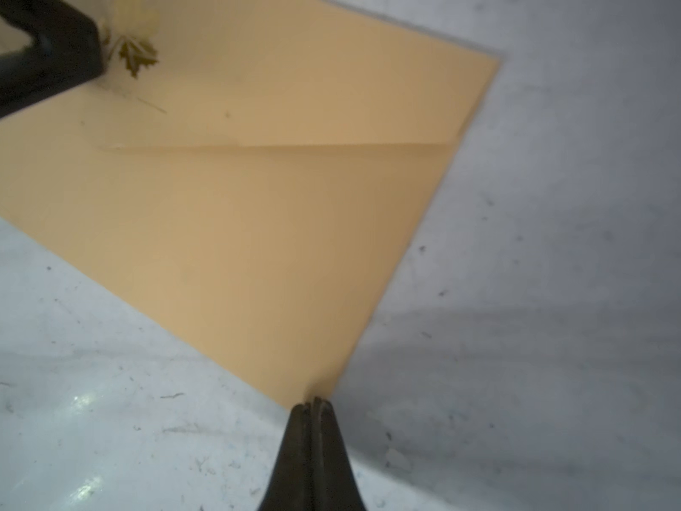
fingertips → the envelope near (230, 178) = 7.8 centimeters
